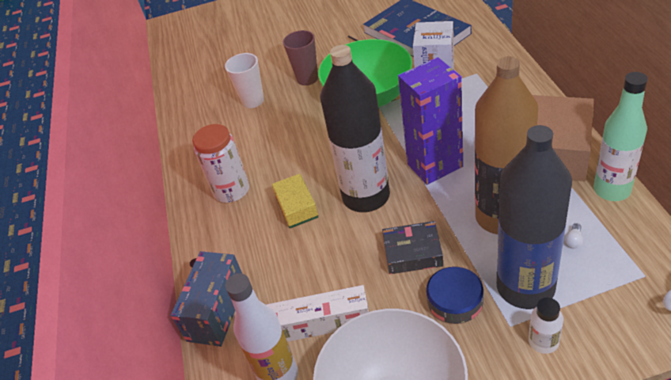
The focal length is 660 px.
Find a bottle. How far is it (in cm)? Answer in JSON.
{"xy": [499, 136], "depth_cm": 92.1}
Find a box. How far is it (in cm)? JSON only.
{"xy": [412, 247], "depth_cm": 104.8}
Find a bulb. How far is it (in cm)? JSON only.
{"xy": [574, 236], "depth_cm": 101.8}
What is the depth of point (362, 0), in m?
1.642
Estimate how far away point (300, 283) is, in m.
1.070
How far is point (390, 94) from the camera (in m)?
1.275
